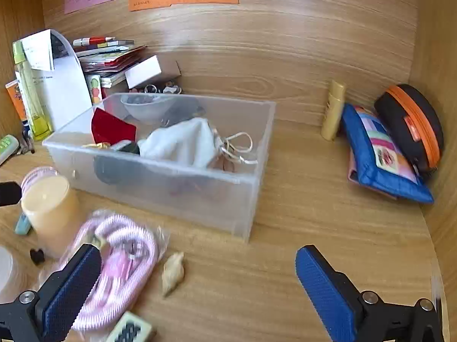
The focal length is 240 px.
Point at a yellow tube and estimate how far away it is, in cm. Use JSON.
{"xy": [334, 115], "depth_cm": 31.6}
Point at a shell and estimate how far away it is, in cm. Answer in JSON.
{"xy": [173, 272], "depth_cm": 18.2}
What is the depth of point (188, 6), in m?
0.323
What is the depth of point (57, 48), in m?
0.297
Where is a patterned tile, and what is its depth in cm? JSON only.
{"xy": [129, 336], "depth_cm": 13.7}
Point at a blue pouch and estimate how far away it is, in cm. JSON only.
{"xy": [379, 158], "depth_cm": 21.2}
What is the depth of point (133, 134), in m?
0.363
